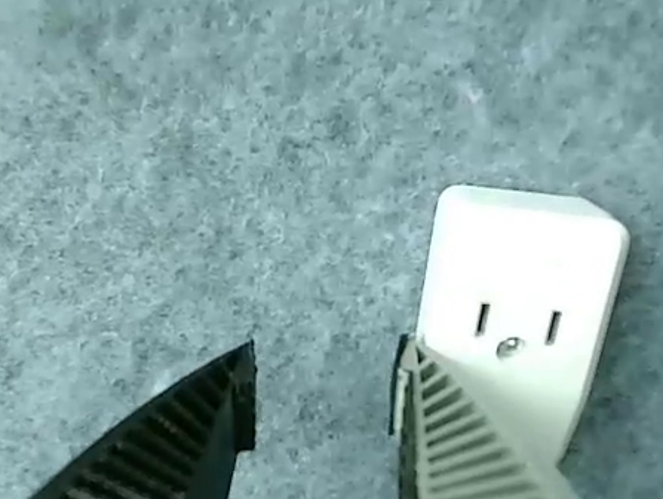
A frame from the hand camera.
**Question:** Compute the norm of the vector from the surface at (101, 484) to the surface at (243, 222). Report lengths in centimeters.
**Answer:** 6.0 centimeters

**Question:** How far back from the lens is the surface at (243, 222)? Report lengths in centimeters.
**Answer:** 13.4 centimeters

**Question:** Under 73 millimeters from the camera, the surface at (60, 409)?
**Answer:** no

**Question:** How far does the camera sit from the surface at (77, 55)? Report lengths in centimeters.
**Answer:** 12.6 centimeters

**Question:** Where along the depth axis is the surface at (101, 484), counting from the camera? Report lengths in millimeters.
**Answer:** 89 millimeters

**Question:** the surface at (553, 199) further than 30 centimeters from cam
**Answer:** no

